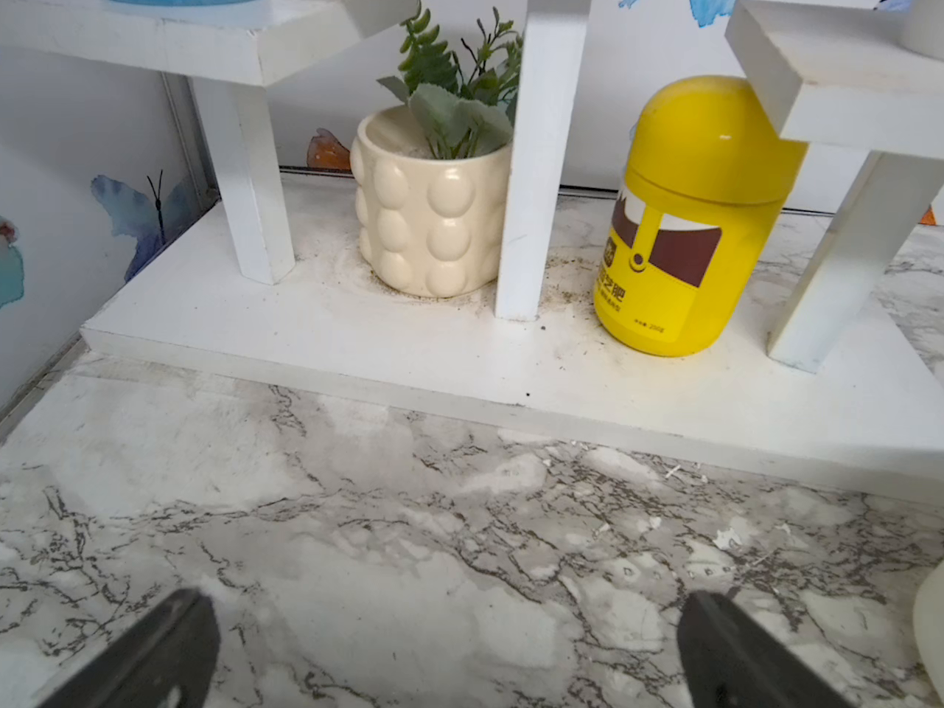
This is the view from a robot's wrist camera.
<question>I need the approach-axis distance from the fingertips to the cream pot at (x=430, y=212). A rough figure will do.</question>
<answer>roughly 20 cm</answer>
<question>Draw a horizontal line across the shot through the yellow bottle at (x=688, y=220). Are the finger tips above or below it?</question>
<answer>below</answer>
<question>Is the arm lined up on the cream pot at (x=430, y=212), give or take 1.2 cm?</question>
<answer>no</answer>
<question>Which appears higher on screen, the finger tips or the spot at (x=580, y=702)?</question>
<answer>the finger tips</answer>
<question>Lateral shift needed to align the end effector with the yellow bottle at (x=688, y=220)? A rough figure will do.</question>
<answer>11 cm right</answer>
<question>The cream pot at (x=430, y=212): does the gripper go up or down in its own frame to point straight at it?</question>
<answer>up</answer>
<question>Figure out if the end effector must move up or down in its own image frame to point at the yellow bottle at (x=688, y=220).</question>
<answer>up</answer>
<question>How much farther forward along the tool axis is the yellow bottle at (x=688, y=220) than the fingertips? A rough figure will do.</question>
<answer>roughly 15 cm</answer>
